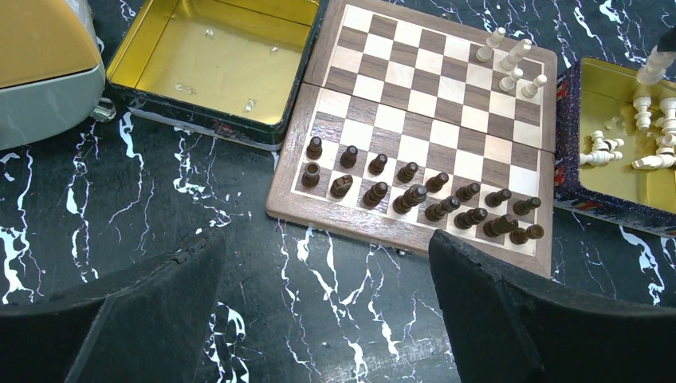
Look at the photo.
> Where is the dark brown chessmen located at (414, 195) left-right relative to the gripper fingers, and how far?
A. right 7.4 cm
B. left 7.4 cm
A.
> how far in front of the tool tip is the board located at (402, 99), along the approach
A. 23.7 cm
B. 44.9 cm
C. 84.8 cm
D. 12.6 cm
A.
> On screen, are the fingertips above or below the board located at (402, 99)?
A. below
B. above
A.
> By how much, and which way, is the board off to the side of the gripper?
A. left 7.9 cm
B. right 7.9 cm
B.
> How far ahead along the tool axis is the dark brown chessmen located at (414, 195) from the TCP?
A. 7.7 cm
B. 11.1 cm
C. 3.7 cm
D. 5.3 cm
B.
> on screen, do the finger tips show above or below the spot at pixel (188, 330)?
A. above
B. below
A.
